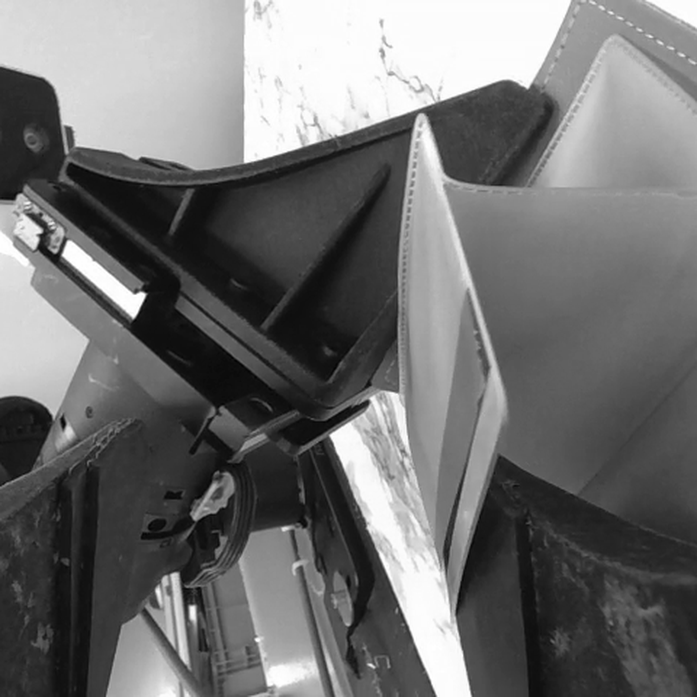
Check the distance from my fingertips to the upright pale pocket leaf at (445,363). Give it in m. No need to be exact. 0.06 m
